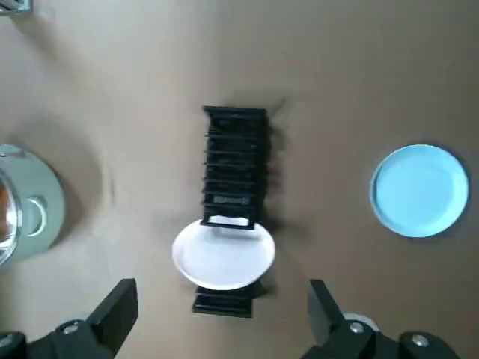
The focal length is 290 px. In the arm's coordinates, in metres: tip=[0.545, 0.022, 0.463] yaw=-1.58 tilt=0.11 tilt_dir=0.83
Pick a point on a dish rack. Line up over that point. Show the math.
Dish rack: at (234, 150)
Going straight down, the gripper lands at: (254, 199)
Offset right in the picture ≈ -0.039 m
Offset up in the picture ≈ 0.097 m
Picture right, in the arm's axes = (cos(yaw), sin(yaw)) = (cos(-1.58), sin(-1.58)) = (-0.009, -1.000)
Picture up, in the arm's axes = (-sin(yaw), cos(yaw)) = (1.000, -0.009)
Move = offset right * picture right + offset up * picture up = -0.039 * (-0.009, -1.000) + 0.097 * (1.000, -0.009) = (0.097, 0.038) m
New position = tip + move = (0.545, 0.022) + (0.097, 0.038) = (0.642, 0.060) m
Distance to move = sqrt(0.097^2 + 0.038^2) = 0.104 m
Lined up to begin with (within 0.02 m)? 0.104 >= 0.02, so no
